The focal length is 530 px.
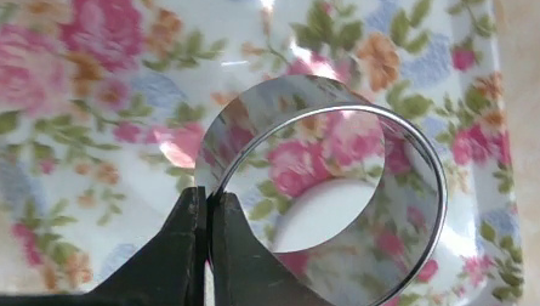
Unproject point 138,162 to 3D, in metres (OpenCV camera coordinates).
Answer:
(-0.052, 0.004, 0.204)

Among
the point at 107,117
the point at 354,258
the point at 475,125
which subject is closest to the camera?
the point at 354,258

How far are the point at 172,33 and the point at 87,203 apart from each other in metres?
0.074

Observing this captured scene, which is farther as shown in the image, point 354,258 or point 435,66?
point 435,66

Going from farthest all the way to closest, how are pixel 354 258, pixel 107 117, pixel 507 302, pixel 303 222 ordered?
pixel 507 302 → pixel 303 222 → pixel 107 117 → pixel 354 258

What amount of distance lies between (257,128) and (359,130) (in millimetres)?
105

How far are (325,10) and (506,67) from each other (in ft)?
0.352

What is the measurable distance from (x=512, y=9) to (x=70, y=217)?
0.222 m

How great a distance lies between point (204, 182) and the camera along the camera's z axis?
0.489ft

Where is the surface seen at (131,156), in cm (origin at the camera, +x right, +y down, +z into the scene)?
(-5.5, 0.1, 20.2)

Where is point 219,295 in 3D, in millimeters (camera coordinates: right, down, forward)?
(-8, 21, 79)

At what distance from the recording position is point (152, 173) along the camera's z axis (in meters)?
0.207

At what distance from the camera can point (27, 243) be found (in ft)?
0.598

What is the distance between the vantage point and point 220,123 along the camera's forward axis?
0.508ft

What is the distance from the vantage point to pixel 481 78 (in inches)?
9.74

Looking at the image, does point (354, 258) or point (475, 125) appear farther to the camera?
point (475, 125)

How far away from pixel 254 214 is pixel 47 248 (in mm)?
87

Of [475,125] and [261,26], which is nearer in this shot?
[261,26]

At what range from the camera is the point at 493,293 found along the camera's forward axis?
0.993ft

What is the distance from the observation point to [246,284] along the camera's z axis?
82 millimetres

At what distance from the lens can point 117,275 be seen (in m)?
0.086

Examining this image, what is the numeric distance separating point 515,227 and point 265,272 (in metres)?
0.228

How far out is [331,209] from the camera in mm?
243
